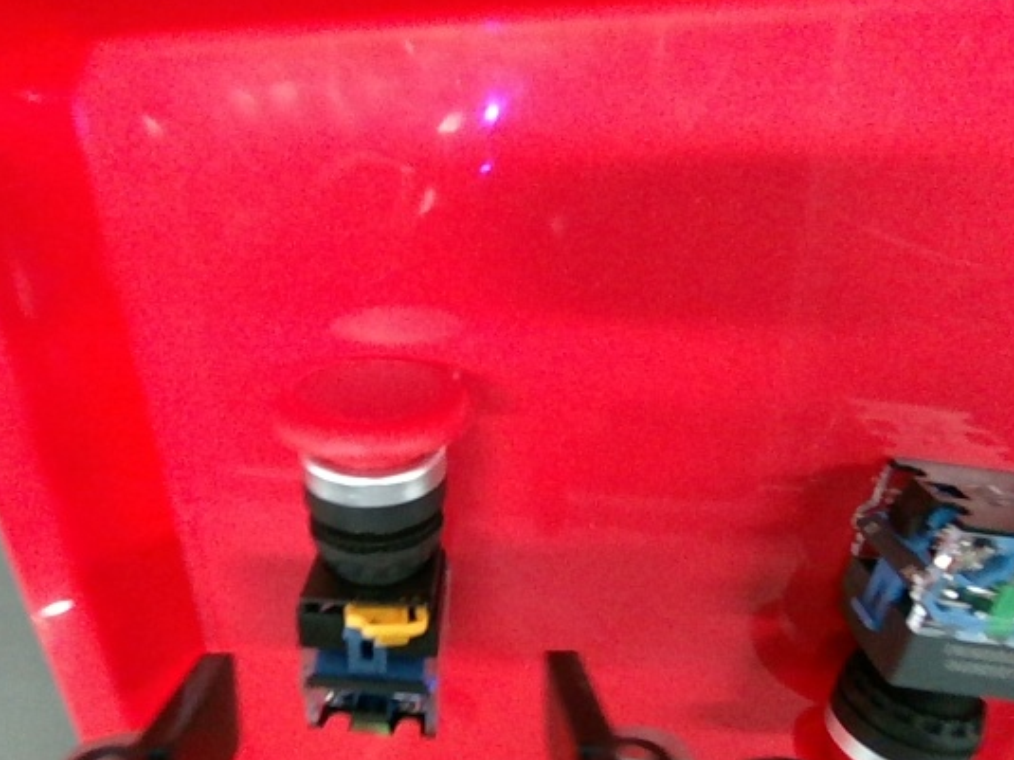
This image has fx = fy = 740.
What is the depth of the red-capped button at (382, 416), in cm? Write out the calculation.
Real span ≈ 3.7 cm
Opposite edges: (279, 416), (465, 416)
Apparent span = 465 − 279 = 186 px
Depth = focal length × real span / apparent span = 740 × 3.7 / 186 = 14.7 cm
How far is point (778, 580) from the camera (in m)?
0.177
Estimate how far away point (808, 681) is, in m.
0.190
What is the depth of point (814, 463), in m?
0.162
